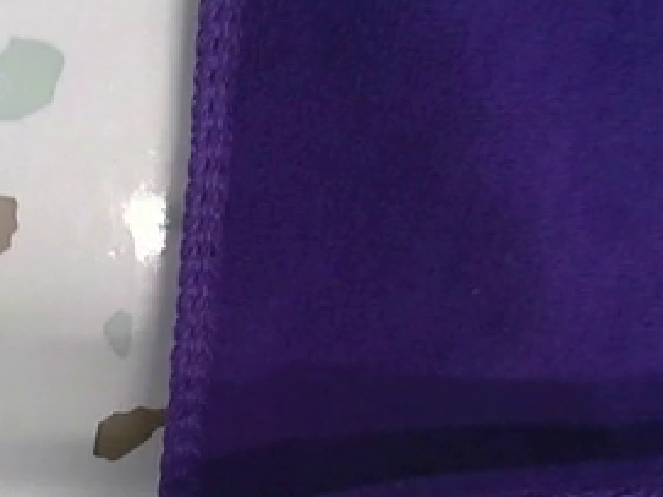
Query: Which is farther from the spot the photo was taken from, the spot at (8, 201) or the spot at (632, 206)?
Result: spot at (632, 206)
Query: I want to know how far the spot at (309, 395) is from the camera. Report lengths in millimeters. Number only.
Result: 171
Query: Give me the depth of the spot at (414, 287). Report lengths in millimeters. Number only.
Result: 173
